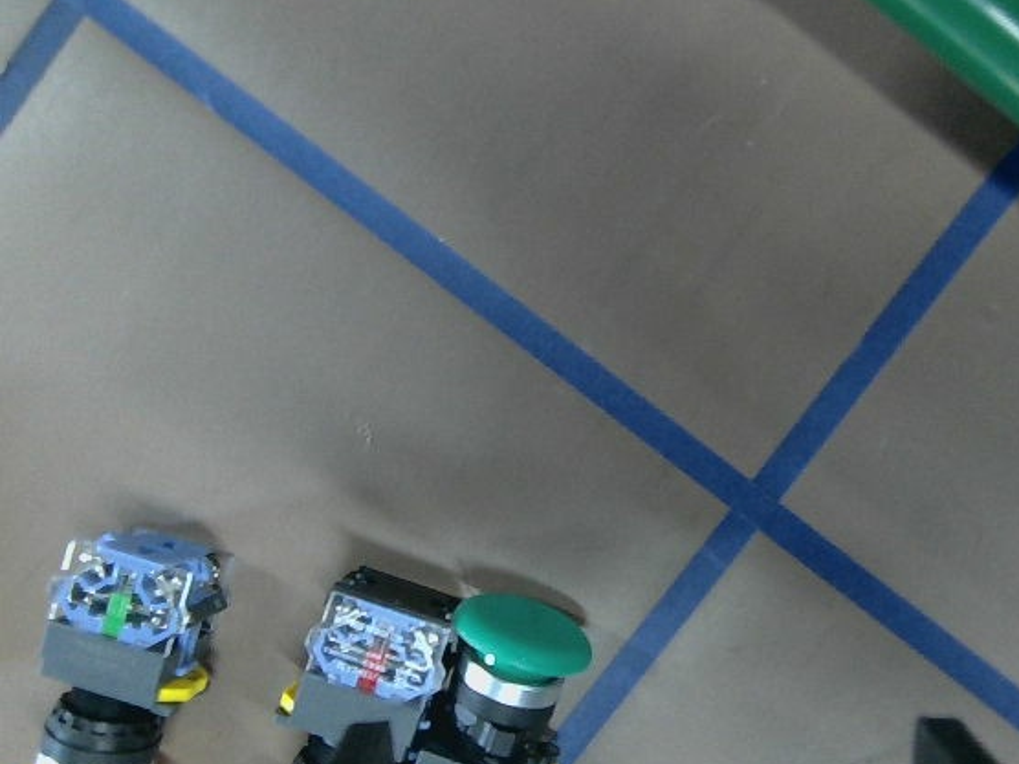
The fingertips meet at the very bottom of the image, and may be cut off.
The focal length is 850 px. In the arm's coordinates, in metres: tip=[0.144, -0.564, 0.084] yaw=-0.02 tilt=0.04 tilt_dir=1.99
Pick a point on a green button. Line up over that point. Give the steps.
Green button: pixel (526, 642)
Going straight down, the gripper lands at: (639, 605)
Gap right in the picture: about -0.029 m
Gap up in the picture: about -0.001 m
Picture right, in the arm's axes = (cos(yaw), sin(yaw)) = (cos(-0.02), sin(-0.02)) = (1.000, -0.020)
Picture up, in the arm's axes = (-sin(yaw), cos(yaw)) = (0.020, 1.000)
Move = gap right * picture right + gap up * picture up = -0.029 * (1.000, -0.020) + (-0.001) * (0.020, 1.000) = (-0.029, 0.000) m
Target = tip + move = (0.144, -0.564) + (-0.029, 0.000) = (0.115, -0.564) m
Distance to move = sqrt((-0.029)^2 + 0.000^2) = 0.029 m
Lined up before the move (within 0.02 m)? 0.029 >= 0.02, so no
